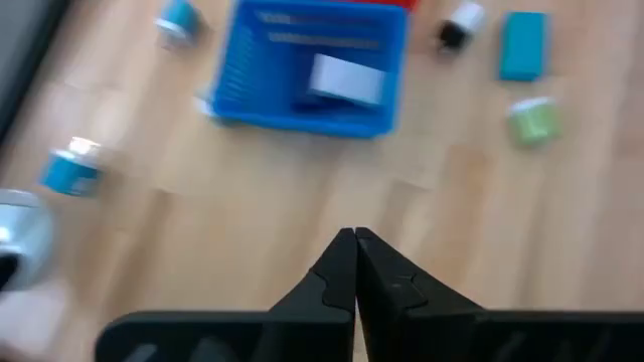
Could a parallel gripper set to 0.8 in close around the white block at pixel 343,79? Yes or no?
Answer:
no
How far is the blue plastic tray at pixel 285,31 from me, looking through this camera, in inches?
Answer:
12.6 in
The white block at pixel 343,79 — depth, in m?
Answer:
0.297 m
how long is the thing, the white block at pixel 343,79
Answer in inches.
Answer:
2.5 in
